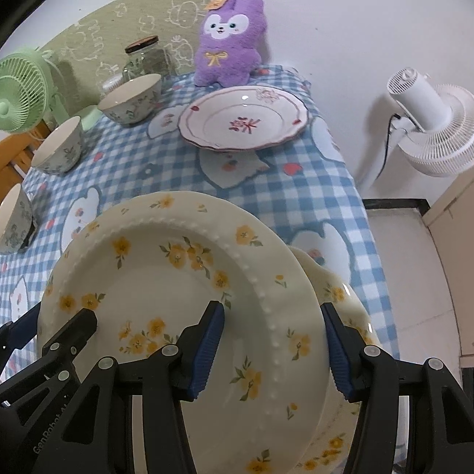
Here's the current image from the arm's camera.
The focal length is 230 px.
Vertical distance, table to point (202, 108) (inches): 0.9
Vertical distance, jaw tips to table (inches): 2.4
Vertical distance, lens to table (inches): 7.6
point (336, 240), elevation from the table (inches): 0.0
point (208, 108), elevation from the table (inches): 0.7
